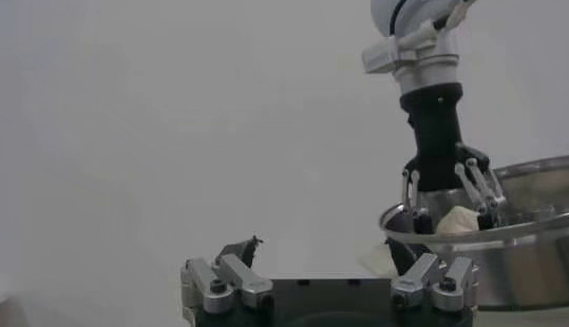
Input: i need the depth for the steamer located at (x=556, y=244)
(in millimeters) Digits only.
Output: 270
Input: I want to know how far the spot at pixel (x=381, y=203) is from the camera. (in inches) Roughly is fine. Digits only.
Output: 28
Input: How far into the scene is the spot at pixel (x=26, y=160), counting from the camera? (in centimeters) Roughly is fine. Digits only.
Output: 67
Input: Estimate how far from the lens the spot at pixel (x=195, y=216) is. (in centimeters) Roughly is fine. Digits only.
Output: 68
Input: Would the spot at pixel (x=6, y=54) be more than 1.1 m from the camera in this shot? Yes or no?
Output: no
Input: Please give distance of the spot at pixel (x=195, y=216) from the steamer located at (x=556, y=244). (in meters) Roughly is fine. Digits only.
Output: 0.57
